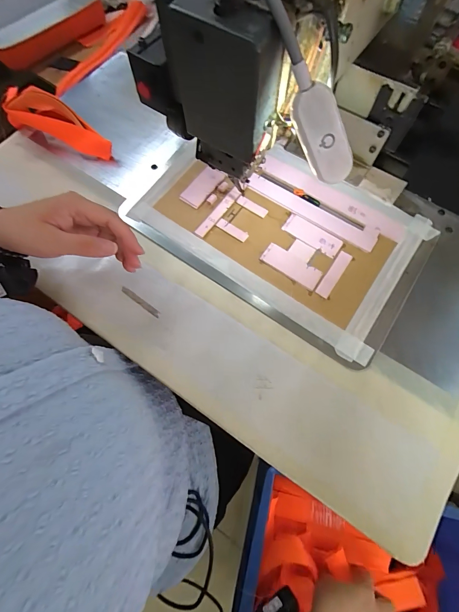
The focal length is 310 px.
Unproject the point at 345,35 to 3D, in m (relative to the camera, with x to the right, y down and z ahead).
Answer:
(0.088, -0.206, 0.227)

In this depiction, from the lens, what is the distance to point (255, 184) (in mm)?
447

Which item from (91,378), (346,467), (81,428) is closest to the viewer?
(81,428)

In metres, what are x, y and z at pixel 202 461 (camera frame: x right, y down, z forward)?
(-0.040, 0.234, 0.473)

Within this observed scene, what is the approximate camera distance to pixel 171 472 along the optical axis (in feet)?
1.181

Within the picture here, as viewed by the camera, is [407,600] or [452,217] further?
[407,600]

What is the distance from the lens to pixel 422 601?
0.488 meters

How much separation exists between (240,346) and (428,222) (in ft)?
1.024

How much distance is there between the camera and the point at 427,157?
1.680 feet

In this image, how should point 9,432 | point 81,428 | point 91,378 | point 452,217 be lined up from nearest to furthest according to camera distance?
point 9,432
point 81,428
point 91,378
point 452,217

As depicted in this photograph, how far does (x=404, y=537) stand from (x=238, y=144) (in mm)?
408

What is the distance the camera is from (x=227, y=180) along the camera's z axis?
0.441 m

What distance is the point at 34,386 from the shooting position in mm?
242

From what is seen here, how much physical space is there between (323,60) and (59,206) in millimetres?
297

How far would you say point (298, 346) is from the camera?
1.205ft

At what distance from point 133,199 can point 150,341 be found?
0.211 meters

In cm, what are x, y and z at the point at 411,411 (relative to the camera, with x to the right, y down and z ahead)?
(20.0, 11.6, 33.8)

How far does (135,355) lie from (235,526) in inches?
35.34

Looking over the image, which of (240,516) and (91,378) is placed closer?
(91,378)

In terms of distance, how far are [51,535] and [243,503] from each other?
99.8 centimetres

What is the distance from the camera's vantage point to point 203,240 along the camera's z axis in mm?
411

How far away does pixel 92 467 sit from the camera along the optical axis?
227mm

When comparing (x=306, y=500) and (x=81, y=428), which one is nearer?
(x=81, y=428)
